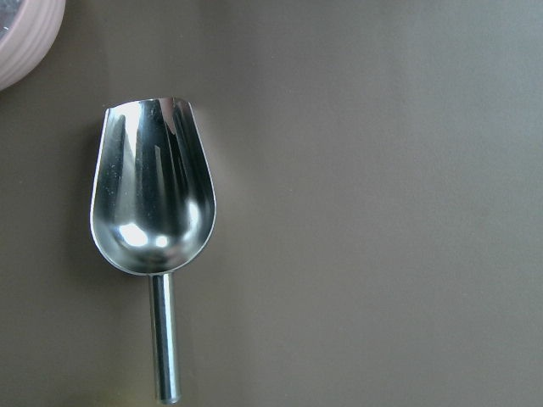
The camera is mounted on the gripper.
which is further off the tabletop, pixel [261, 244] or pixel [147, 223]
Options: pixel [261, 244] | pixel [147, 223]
pixel [147, 223]
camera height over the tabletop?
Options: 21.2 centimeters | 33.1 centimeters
33.1 centimeters
